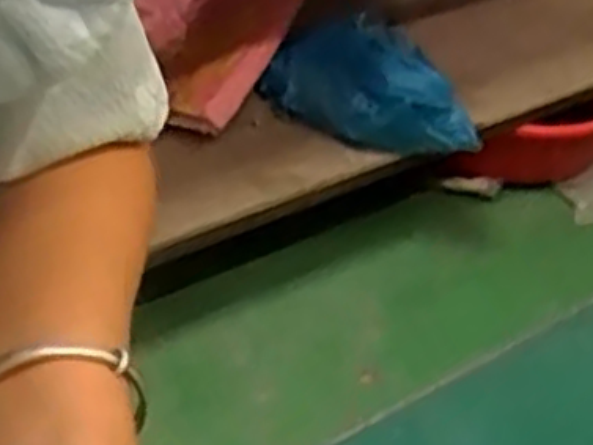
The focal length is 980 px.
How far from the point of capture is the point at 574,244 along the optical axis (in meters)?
1.43

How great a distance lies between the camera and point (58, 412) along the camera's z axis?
0.956ft

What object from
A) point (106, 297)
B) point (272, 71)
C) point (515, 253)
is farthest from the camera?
point (515, 253)

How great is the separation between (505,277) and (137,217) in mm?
1096

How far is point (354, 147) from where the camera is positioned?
122.1cm

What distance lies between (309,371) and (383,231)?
28.0cm

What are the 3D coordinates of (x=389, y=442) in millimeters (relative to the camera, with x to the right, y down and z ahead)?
(35, 83, 375)

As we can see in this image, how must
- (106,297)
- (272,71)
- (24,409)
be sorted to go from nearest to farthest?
(24,409), (106,297), (272,71)

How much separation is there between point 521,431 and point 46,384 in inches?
7.20

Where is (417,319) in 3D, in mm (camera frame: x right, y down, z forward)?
(167, 134, 1354)

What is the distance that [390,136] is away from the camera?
1182mm

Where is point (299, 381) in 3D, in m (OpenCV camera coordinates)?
(0.004, 0.200, 1.251)

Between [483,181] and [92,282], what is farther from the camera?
[483,181]

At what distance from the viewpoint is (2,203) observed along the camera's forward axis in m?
0.36

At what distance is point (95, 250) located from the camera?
1.135ft

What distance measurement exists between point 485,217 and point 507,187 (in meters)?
0.06

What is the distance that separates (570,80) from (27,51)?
3.807ft

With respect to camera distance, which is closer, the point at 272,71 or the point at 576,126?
the point at 272,71

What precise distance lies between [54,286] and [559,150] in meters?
1.27

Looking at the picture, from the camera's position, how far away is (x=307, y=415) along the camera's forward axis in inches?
48.05

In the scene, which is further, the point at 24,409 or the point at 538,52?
the point at 538,52

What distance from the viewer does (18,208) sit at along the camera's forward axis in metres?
0.35

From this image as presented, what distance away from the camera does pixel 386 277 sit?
139.6 centimetres
